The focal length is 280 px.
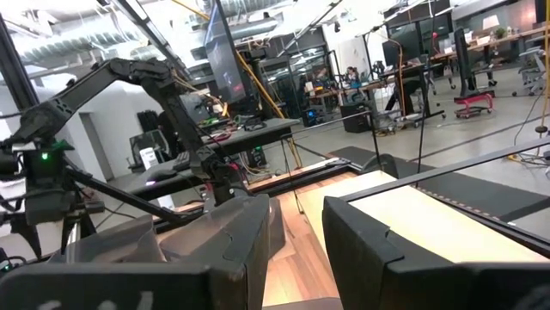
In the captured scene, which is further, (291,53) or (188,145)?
(291,53)

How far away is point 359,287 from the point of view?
0.242ft

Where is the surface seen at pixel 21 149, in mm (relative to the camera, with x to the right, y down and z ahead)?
(-442, -12, 483)

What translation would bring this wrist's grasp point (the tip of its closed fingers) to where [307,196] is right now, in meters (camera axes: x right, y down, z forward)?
(0.062, 0.069, 0.498)

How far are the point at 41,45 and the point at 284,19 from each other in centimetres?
352.0

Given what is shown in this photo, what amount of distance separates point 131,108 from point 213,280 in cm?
512.4

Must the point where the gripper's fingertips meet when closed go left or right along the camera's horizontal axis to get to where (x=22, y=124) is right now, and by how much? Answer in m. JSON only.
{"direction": "left", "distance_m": 0.443}

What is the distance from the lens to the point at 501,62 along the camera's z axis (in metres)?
4.333

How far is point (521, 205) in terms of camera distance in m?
1.808

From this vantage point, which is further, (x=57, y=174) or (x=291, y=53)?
(x=291, y=53)

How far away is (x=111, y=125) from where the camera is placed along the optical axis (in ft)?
14.912

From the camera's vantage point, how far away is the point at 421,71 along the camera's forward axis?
360.6 cm

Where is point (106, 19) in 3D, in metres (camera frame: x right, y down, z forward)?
(-2.227, -1.827, 3.685)

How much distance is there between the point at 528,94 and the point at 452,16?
1675 mm

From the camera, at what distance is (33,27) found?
332.8 cm

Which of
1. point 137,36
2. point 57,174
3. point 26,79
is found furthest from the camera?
point 137,36

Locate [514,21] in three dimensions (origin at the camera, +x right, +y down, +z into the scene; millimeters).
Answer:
(3568, -2005, 4102)

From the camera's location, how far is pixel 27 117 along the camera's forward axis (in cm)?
48.0

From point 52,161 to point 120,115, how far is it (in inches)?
180.42

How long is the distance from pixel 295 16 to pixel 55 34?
351.0 cm

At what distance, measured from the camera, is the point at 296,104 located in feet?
15.973

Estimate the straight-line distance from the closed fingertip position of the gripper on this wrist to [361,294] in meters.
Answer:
0.042

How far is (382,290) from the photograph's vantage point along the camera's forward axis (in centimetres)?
6.2

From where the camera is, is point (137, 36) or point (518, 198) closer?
point (518, 198)

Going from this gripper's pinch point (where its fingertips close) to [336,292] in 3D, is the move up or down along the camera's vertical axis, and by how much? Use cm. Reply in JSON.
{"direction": "down", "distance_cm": 16.3}

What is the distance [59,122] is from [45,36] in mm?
4143

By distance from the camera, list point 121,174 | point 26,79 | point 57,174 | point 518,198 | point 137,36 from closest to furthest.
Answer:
point 57,174
point 26,79
point 518,198
point 137,36
point 121,174
